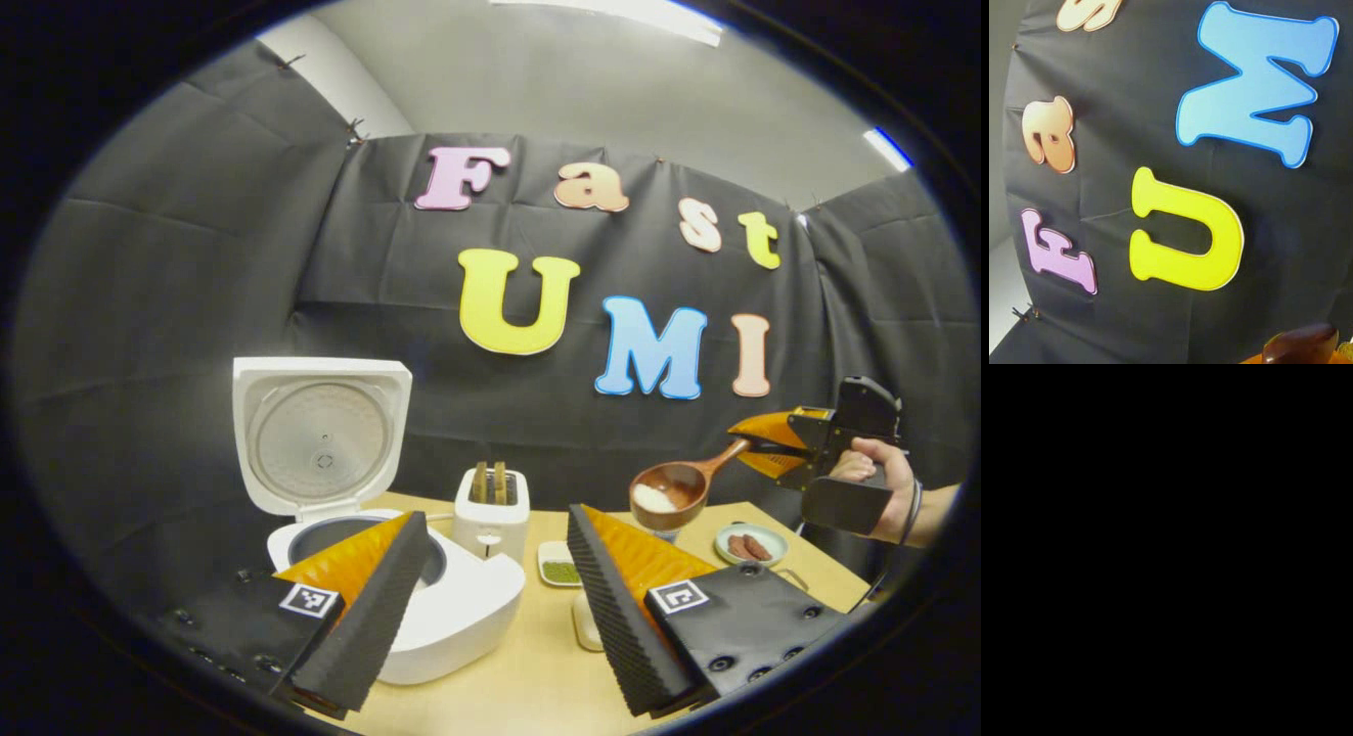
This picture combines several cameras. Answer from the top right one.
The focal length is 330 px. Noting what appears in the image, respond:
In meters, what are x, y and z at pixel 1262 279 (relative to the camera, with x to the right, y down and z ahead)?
(0.215, 0.275, 0.738)

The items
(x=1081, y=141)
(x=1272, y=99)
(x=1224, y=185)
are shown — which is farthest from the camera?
(x=1081, y=141)

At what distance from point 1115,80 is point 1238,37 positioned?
332 millimetres

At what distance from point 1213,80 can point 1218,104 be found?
62 millimetres

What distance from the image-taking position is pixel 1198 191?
0.756m

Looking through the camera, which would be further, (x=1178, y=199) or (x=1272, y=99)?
(x=1178, y=199)

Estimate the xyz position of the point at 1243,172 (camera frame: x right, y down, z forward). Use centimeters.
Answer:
(15.9, -2.4, 69.2)

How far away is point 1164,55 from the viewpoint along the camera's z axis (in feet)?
2.330

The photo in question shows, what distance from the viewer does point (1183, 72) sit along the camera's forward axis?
69.8 cm

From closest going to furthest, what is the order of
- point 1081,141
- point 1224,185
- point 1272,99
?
point 1272,99 → point 1224,185 → point 1081,141

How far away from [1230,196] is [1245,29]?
424 mm

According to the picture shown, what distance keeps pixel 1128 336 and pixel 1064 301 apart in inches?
11.10

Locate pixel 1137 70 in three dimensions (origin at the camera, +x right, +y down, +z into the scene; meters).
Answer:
(-0.101, -0.304, 0.754)

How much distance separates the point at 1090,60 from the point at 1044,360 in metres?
1.219

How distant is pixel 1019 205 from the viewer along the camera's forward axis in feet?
3.604

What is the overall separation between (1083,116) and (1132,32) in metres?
0.281

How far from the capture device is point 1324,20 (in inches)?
20.49

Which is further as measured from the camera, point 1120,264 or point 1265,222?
point 1120,264

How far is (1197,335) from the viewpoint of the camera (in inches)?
33.67

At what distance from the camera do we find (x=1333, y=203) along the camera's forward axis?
2.019 feet

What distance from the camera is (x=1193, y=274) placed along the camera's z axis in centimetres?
81.0

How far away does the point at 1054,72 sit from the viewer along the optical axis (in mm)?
890

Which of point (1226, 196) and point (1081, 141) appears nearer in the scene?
point (1226, 196)
